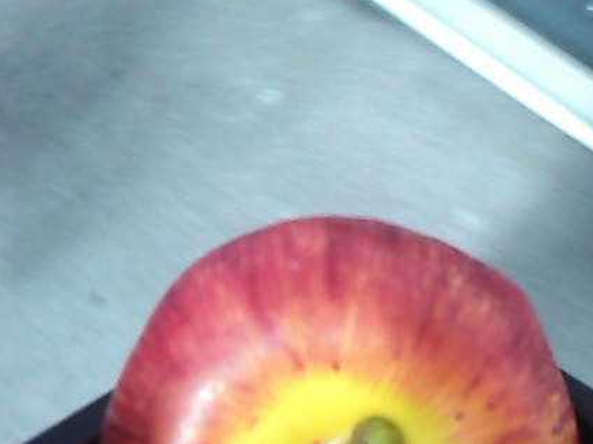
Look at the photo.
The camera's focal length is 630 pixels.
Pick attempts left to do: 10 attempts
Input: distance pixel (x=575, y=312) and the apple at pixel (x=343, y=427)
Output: 251 mm
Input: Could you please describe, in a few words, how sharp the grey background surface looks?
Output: Slightly blurry and soft.
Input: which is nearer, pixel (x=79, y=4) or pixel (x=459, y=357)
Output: Pixel (x=459, y=357)
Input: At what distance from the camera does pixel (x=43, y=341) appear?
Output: 323 mm
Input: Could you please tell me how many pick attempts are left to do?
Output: There are 10 attempts left to do.
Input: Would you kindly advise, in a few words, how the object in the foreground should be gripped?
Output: Gently, to avoid bruising it.
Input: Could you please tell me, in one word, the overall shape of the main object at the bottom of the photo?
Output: Round
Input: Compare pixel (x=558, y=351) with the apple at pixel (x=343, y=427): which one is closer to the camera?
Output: The apple at pixel (x=343, y=427)
